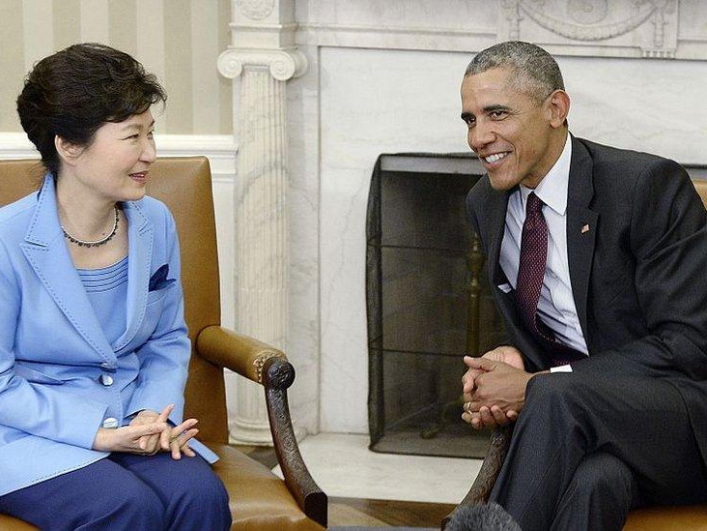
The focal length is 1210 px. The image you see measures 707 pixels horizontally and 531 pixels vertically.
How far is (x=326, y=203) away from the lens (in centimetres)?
412

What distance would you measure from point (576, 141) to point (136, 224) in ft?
3.10

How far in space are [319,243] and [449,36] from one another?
819 mm

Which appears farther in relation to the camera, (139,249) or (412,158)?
(412,158)

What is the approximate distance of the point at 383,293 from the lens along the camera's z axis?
4.11m

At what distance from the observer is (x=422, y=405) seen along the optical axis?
4.20 m

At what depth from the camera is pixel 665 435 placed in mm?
2252

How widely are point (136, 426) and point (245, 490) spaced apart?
10.0 inches

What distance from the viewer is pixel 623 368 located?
7.68 feet

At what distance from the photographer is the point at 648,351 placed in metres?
2.36

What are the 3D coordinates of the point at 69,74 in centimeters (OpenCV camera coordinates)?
(-54, -36, 229)

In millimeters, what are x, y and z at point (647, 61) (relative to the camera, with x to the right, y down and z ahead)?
(935, -648, 3875)

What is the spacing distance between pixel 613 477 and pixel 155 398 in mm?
899

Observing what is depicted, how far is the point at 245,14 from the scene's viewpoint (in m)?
3.90

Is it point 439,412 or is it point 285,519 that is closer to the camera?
point 285,519

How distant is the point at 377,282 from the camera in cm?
405

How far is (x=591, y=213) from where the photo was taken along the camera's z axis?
8.09 feet

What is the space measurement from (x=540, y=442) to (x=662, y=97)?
79.7 inches

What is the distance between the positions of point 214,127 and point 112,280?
5.85 feet

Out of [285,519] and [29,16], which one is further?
[29,16]

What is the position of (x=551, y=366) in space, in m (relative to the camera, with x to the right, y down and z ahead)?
(0.42, 0.22, 2.61)
